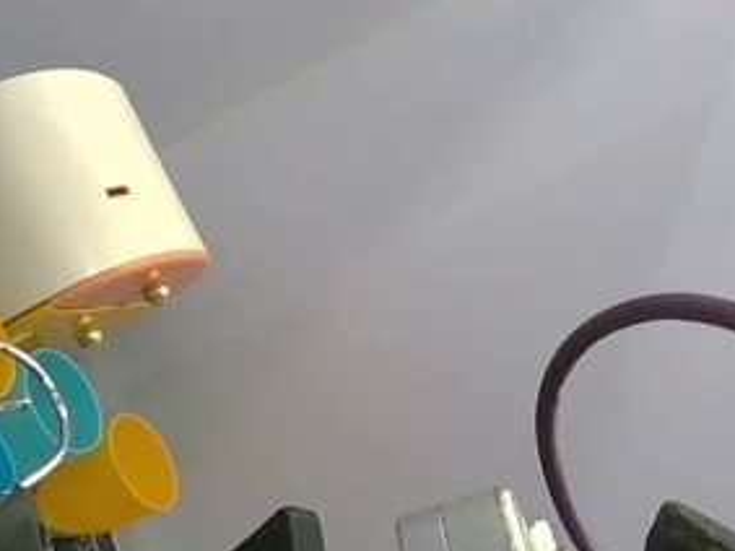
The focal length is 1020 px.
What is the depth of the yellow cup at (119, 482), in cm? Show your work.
Real size ≈ 10.8 cm
Endpoints: (61, 534), (164, 443)
Size in pixels = √((164 − 61)² + (534 − 443)²) = 137 px
Distance from the camera = focal length × real size ÷ size in pixels = 1020 × 10.8 ÷ 137 = 80.4 cm
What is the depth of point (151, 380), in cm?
109.4
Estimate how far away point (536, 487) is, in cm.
90.3
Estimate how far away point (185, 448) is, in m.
1.061
